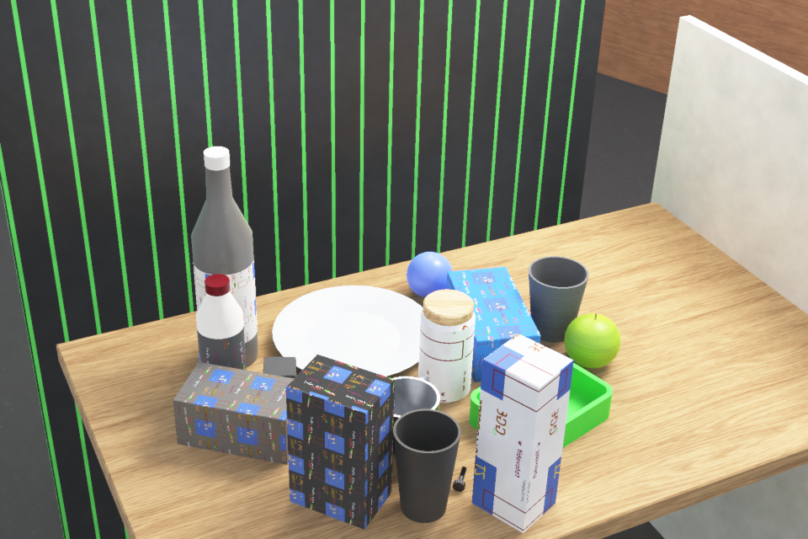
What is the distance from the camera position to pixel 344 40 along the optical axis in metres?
1.804

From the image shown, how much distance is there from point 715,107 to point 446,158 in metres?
0.469

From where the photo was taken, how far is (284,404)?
53.95 inches

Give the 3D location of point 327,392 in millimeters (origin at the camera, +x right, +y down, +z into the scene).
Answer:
(-80, 129, 1237)

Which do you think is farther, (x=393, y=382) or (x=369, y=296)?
(x=369, y=296)

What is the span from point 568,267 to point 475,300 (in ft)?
0.470

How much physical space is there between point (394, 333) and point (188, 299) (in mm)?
458

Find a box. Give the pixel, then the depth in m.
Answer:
[521, 431], 1.232 m

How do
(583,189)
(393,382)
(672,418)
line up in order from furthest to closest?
(583,189) > (672,418) > (393,382)

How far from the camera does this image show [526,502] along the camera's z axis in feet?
4.175

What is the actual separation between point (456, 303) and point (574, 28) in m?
0.748

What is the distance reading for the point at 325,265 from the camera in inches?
78.91

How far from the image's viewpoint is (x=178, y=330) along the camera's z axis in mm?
1608

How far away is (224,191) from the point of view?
141.8 centimetres

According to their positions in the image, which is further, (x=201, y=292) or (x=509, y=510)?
(x=201, y=292)

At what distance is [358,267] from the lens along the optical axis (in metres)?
2.039

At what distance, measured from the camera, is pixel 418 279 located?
165.3 centimetres

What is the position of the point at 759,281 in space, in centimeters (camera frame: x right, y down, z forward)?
(53.2, 1.8, 175.2)
